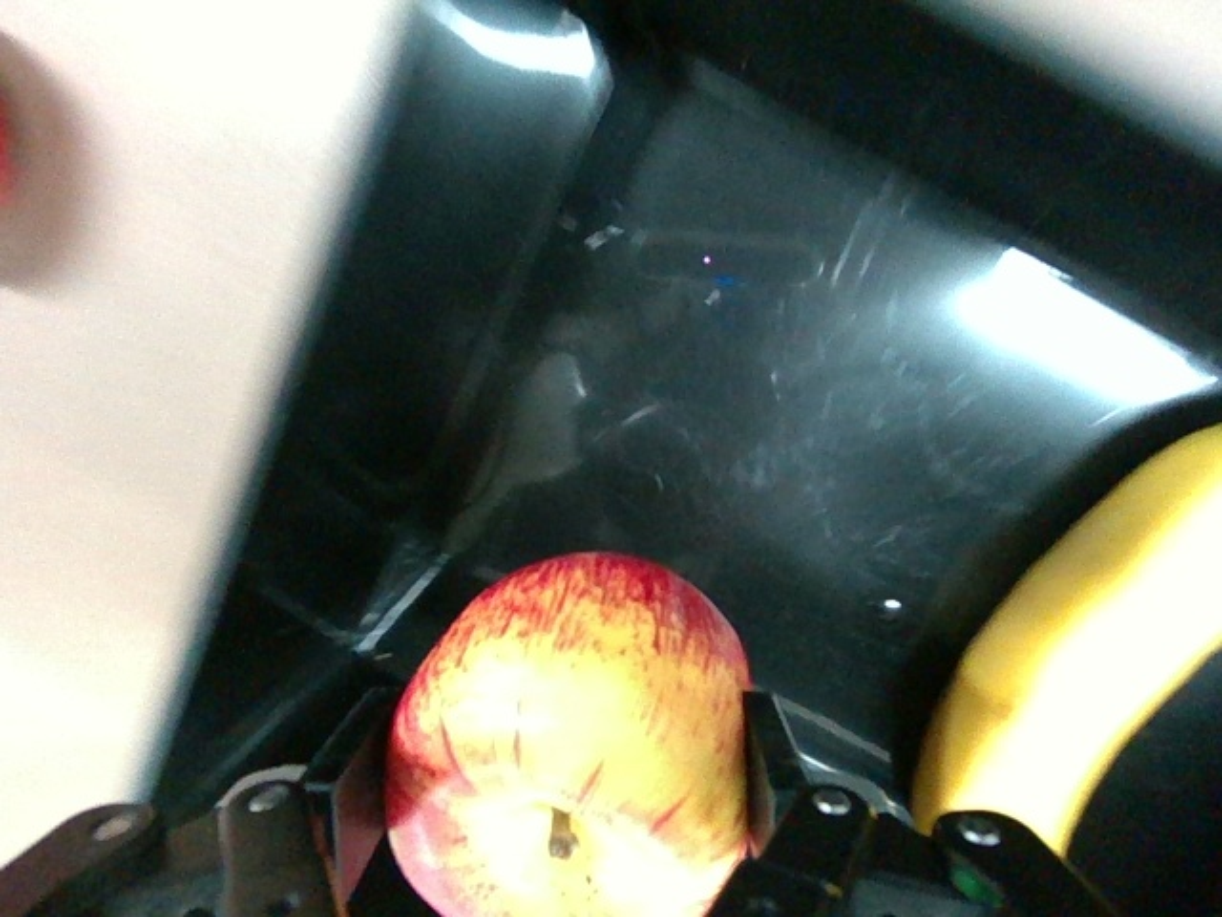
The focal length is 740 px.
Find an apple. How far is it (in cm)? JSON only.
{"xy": [566, 759], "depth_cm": 11.9}
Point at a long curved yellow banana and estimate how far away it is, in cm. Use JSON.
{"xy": [1114, 619], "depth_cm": 18.4}
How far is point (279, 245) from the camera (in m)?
0.233
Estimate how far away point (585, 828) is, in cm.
12.3
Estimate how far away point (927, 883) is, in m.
0.101
